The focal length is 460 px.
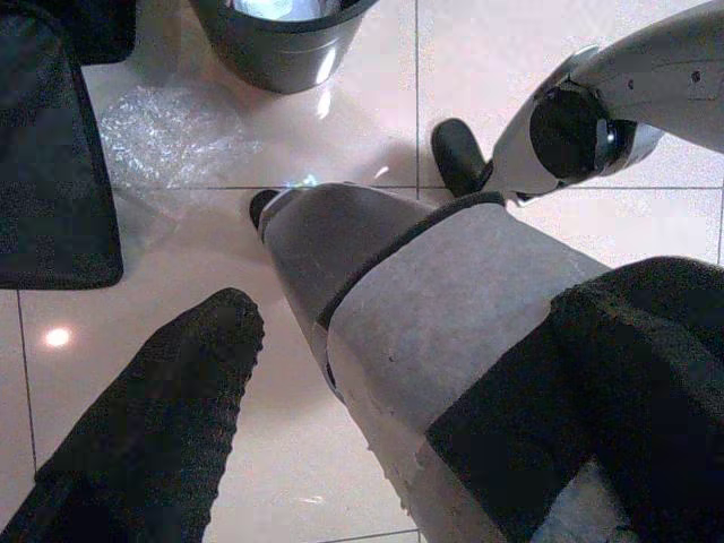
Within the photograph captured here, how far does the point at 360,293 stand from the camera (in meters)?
0.127

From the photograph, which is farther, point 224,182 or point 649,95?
point 224,182

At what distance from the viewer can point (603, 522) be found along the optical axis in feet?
0.265

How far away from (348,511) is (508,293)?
68.1 centimetres

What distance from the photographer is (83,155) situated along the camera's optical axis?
48.8 centimetres

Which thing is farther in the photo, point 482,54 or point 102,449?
point 482,54

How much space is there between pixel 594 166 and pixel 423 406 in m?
0.309

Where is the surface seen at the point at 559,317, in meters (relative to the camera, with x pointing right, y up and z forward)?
(0.043, -0.010, 0.101)

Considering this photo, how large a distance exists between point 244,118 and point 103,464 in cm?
58.9

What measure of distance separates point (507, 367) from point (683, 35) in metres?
0.257

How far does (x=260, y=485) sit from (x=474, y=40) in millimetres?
695

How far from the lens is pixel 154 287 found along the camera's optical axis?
59.3 cm

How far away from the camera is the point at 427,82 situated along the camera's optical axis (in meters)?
0.630

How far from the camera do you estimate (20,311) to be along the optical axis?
1.875 ft

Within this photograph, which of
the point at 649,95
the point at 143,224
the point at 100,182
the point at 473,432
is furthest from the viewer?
the point at 143,224

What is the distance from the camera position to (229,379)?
9.0 centimetres

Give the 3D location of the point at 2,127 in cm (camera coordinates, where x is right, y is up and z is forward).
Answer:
(-37.4, 14.9, 47.1)

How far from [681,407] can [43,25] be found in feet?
1.806

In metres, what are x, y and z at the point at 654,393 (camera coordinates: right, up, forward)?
(0.047, -0.020, 0.075)

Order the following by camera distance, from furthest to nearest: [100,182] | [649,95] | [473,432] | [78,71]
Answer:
1. [100,182]
2. [78,71]
3. [649,95]
4. [473,432]

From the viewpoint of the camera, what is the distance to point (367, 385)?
115 millimetres

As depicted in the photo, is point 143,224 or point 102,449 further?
point 143,224

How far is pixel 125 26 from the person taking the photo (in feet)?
1.799
